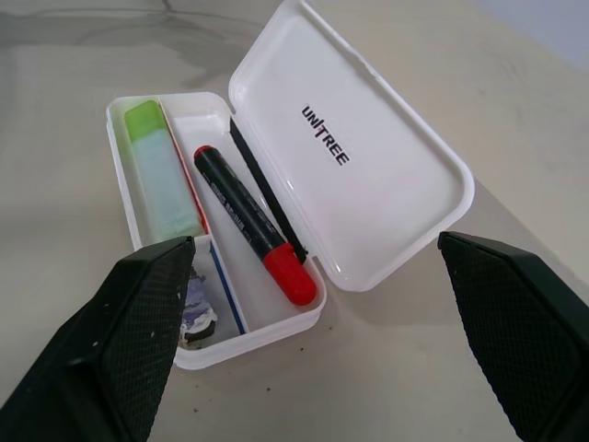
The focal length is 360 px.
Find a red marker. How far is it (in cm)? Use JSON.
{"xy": [274, 252], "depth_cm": 19.1}
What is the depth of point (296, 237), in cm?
20.8
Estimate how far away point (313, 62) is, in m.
0.22
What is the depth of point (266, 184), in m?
0.23
